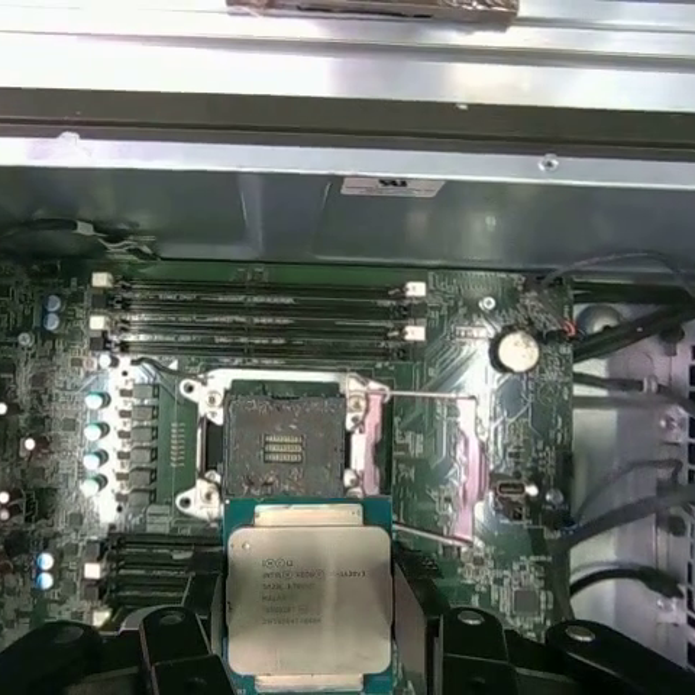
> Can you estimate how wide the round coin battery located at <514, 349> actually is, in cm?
roughly 2.3 cm
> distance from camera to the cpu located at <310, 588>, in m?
Looks like 0.150 m.
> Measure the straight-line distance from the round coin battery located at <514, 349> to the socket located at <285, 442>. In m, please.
0.121 m or so.
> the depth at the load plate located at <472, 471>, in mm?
About 282 mm from the camera.
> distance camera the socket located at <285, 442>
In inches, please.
The camera is 11.0 in from the socket located at <285, 442>.
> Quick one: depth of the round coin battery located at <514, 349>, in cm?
28.0 cm from the camera.
